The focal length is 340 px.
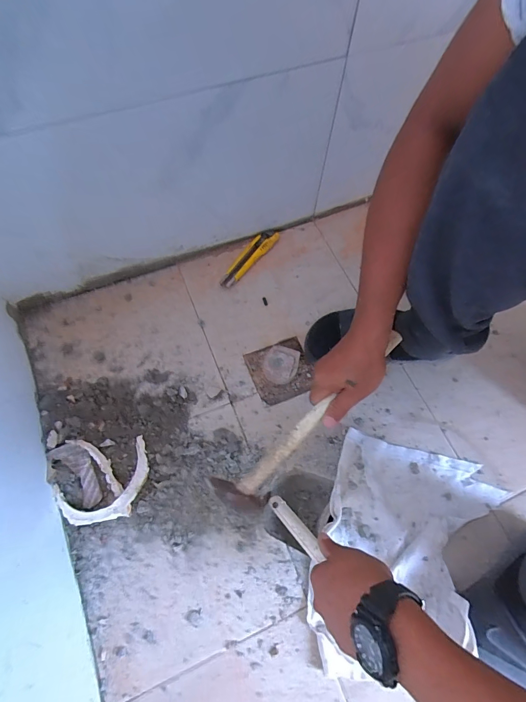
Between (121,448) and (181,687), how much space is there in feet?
1.011

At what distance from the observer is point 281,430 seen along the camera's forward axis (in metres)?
0.556

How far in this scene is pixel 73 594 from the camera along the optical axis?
46.2 cm

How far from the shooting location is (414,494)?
51.5 cm

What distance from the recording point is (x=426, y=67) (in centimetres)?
52.8

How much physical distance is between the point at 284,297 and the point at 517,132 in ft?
1.564

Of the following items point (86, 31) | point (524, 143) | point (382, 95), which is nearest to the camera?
point (524, 143)

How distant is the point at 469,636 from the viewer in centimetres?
40.3

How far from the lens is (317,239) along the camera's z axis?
718 mm

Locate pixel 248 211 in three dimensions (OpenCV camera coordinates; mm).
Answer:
(-27, -260, 641)

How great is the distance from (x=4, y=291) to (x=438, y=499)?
2.541ft

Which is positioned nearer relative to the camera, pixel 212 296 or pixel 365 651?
pixel 365 651

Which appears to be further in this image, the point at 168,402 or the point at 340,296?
the point at 340,296

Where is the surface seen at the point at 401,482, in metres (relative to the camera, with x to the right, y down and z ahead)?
(0.210, 0.199, 0.522)

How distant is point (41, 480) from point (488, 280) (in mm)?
641

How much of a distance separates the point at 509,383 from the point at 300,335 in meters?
0.371

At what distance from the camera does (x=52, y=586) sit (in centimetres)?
45.9

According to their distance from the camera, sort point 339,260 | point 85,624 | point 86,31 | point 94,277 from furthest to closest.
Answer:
1. point 339,260
2. point 94,277
3. point 85,624
4. point 86,31

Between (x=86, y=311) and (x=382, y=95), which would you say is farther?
(x=86, y=311)

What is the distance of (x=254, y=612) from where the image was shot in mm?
458

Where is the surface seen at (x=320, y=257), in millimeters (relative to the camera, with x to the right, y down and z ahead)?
(118, -192, 705)

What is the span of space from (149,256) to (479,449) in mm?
659

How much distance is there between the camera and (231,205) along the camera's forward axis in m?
0.611
